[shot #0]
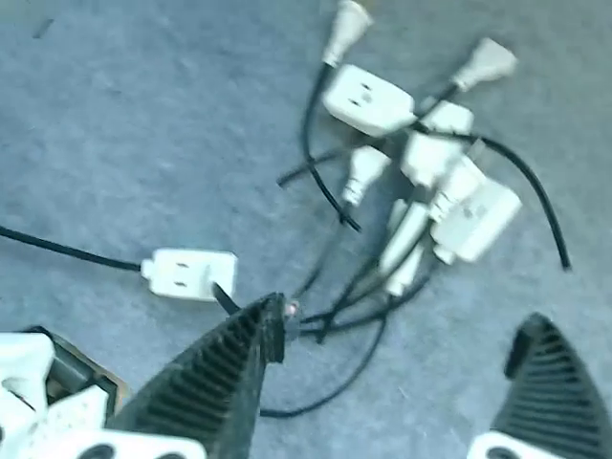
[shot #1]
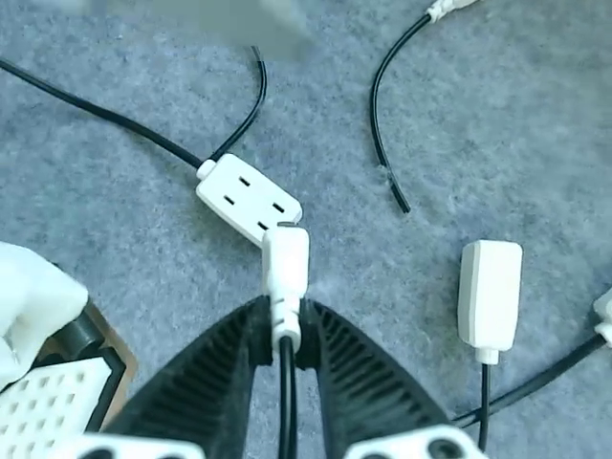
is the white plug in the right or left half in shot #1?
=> right
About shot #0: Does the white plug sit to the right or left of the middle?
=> left
